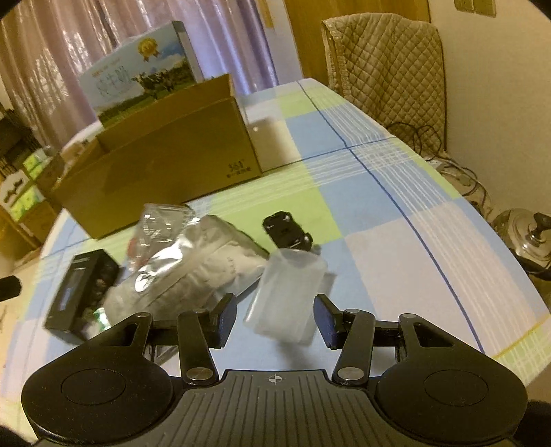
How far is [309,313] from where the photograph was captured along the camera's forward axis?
21.4cm

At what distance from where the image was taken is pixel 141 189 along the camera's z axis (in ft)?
1.135

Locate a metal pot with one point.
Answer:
(527, 237)

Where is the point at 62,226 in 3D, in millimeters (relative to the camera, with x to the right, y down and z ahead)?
(-537, -29, 485)

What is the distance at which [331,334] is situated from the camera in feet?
0.320

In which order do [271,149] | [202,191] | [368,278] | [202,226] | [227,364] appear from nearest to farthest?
1. [227,364]
2. [368,278]
3. [202,226]
4. [202,191]
5. [271,149]

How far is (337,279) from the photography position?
23.1 cm

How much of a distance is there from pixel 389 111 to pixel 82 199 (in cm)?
85.2

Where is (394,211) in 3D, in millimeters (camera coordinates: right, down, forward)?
(133, -30, 266)

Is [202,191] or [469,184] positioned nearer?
[202,191]

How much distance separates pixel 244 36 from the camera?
3.702ft

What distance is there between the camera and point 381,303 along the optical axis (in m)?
0.202

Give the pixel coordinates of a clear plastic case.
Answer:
(288, 296)

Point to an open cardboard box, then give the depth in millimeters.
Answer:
(165,162), 324 millimeters

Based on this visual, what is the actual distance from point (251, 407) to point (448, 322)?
19.9 cm

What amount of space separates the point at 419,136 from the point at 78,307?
99.4 centimetres

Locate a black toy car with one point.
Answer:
(288, 230)

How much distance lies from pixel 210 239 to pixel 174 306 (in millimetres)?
71

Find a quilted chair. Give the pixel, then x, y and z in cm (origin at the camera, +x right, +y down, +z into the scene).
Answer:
[386,65], at (33.7, -52.4, 59.9)

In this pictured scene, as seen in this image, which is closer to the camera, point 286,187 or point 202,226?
point 202,226

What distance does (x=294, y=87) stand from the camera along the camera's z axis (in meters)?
0.645

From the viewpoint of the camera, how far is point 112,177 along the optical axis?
319 millimetres

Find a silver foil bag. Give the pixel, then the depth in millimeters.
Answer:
(193, 268), 222 millimeters
